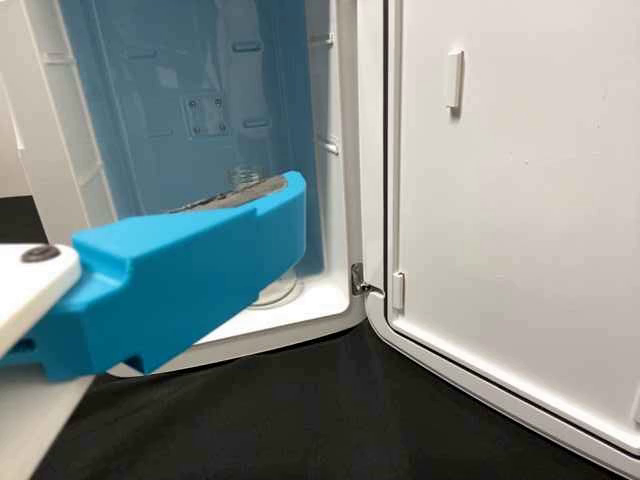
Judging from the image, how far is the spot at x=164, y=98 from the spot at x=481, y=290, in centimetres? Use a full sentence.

Measured point to point, the spot at x=164, y=98 and the spot at x=481, y=290 are 40 cm apart.

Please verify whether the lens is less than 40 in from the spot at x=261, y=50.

yes

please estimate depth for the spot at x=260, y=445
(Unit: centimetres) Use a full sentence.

The camera is separated from the spot at x=260, y=445 by 33 cm.

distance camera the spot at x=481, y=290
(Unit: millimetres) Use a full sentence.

Looking through the camera, the spot at x=481, y=290 is about 319 mm away.

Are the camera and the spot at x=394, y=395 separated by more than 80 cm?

no

